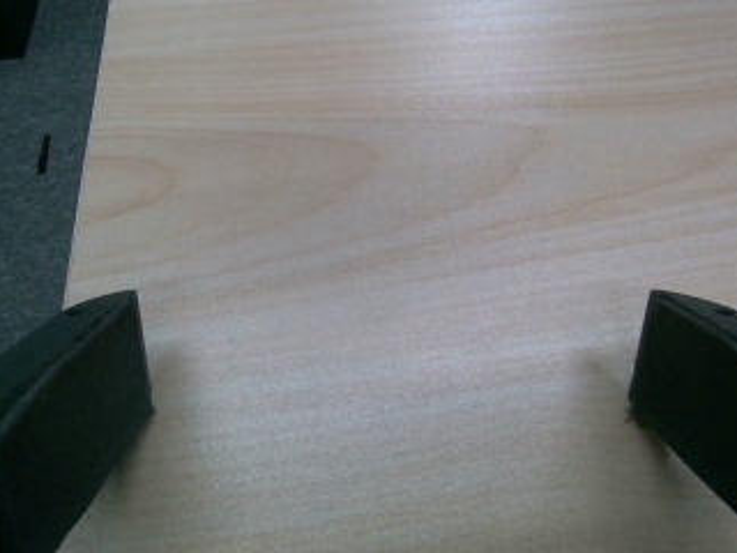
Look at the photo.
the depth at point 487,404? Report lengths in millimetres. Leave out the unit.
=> 98
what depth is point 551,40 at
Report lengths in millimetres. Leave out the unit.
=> 146
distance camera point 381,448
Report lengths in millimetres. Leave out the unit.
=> 93
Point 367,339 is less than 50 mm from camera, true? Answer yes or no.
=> no
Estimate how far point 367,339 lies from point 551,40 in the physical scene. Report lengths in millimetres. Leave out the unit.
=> 106
